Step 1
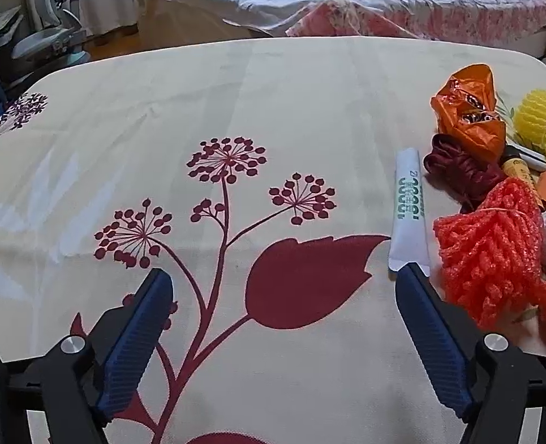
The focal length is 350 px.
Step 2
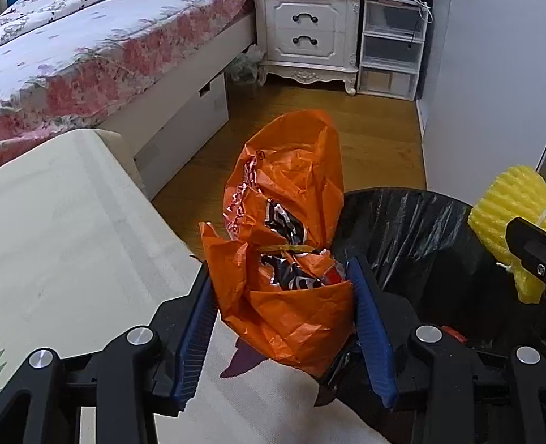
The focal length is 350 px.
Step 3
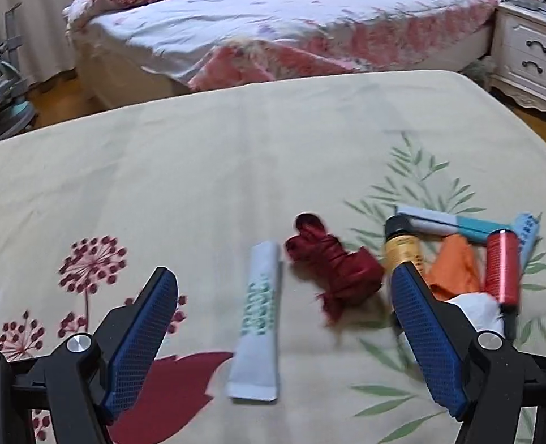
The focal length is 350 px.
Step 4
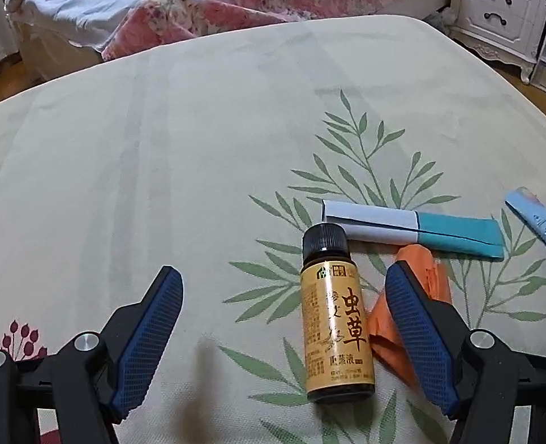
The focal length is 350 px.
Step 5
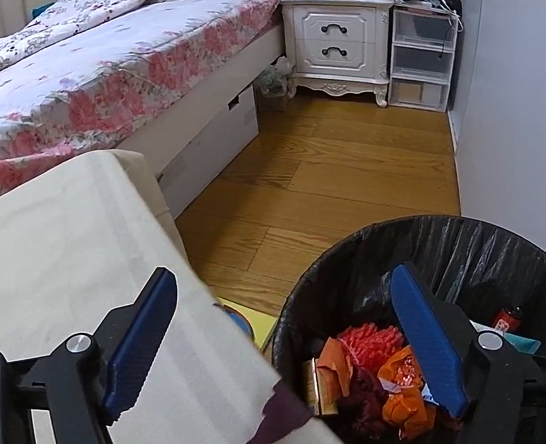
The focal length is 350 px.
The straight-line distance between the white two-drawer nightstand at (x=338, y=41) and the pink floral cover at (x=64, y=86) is one thousand three hundred ten millimetres.
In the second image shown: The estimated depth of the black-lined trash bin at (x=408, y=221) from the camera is three hundred thirty-nine millimetres.
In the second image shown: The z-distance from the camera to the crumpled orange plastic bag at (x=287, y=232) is one hundred twelve millimetres.
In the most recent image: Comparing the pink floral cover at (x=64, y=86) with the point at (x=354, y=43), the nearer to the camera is the pink floral cover at (x=64, y=86).
